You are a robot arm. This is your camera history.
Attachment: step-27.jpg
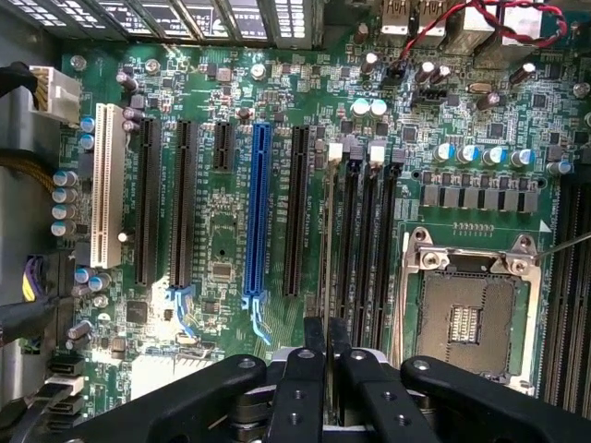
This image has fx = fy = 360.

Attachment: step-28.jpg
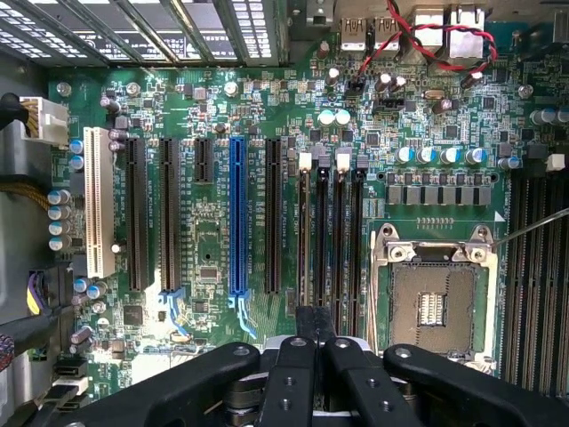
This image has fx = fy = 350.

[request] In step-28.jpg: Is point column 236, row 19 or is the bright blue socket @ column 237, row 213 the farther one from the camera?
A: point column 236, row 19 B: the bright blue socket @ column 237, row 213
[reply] B
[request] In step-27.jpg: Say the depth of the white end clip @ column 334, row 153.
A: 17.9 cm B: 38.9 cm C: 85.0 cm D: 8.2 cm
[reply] A
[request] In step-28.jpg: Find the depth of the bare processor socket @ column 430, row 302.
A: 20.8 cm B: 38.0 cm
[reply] A
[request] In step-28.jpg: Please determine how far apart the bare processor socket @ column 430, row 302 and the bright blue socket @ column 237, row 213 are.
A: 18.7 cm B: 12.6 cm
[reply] B
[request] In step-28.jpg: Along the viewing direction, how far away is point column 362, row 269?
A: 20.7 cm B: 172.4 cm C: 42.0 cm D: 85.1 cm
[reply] A
